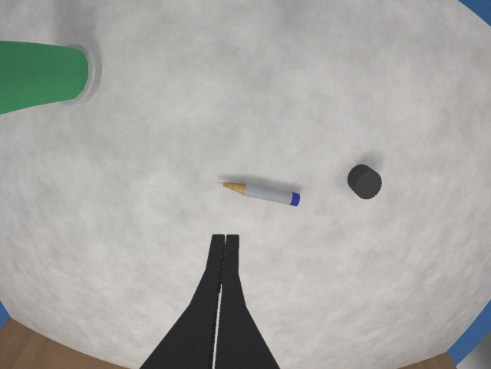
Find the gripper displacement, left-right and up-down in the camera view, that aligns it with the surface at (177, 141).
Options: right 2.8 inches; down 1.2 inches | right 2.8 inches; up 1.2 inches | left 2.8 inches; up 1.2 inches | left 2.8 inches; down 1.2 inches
left 2.8 inches; up 1.2 inches

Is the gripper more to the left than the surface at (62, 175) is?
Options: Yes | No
No

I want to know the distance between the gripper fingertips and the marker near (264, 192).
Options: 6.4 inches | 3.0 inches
6.4 inches

